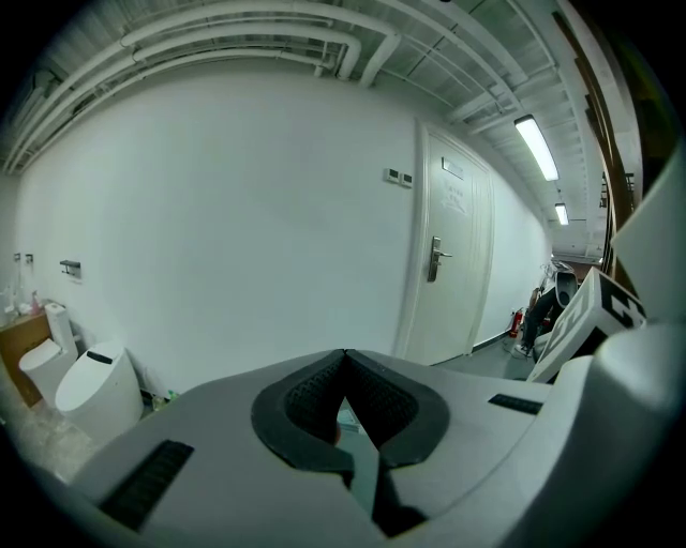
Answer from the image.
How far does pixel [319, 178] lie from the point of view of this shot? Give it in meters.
0.919 m
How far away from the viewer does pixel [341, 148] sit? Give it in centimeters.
93.0 cm
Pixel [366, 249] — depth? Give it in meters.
1.063 m
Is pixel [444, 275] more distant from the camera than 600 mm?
Yep
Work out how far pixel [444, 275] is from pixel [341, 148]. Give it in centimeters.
132.3 cm
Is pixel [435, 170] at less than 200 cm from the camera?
Yep
